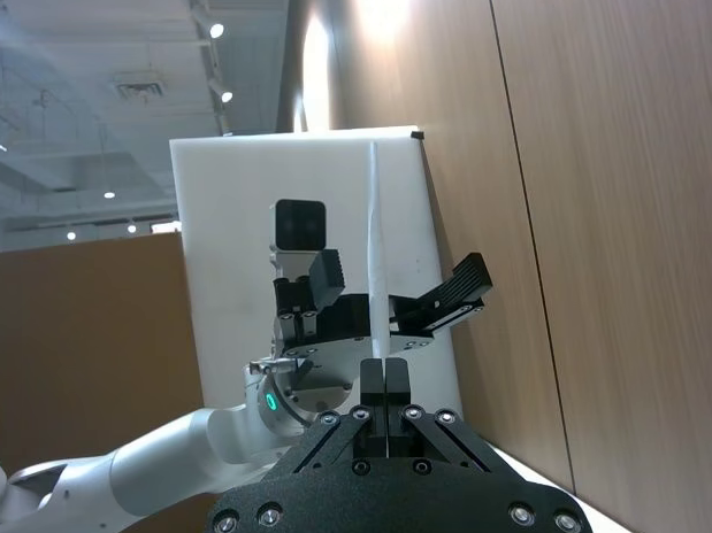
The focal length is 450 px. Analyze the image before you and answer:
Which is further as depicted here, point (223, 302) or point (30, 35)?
point (30, 35)

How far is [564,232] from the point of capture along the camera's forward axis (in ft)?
1.96

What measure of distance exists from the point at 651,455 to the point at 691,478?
4.7 centimetres

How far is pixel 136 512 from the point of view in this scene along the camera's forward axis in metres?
0.40

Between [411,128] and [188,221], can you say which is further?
[411,128]

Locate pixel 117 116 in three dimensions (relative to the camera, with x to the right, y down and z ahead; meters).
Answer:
(-1.841, -1.161, 3.452)

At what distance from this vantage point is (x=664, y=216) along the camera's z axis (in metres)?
0.45

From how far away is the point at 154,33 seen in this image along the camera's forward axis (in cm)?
281.1

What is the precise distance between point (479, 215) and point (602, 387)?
0.36 metres

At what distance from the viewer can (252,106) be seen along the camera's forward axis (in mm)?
3830

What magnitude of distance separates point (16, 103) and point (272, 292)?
325.8cm

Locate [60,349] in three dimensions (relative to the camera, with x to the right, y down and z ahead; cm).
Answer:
(-53.7, 15.2, 81.1)

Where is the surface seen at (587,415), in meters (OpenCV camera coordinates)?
(0.312, 0.201, 0.607)

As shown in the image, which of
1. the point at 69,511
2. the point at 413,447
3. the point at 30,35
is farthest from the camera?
the point at 30,35

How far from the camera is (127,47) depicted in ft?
9.36

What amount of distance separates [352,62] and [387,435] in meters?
1.54

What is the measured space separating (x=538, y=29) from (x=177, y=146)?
66.9 cm

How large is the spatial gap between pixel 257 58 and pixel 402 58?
2.62 metres

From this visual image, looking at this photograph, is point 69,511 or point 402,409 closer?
point 402,409

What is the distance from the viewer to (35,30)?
256.8 cm

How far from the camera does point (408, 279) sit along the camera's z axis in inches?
38.74

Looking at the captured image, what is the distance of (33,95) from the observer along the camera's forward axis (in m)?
3.03

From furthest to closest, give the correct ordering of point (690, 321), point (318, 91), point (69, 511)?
point (318, 91) → point (690, 321) → point (69, 511)
